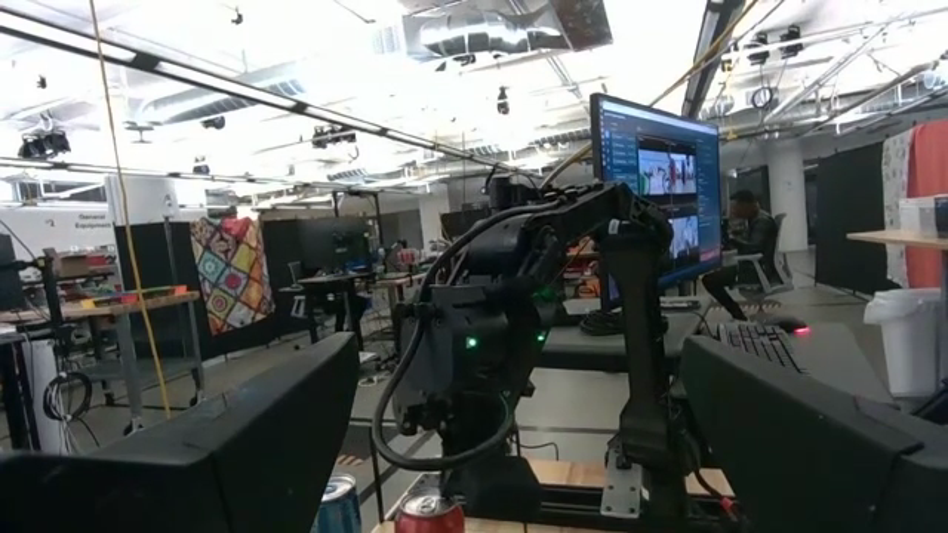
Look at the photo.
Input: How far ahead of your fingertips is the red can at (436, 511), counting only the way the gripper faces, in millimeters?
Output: 247mm.
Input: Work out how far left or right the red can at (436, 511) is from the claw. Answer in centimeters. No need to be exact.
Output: 5cm left.
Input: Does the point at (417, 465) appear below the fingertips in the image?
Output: Yes.
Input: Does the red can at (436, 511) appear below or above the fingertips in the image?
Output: Below.
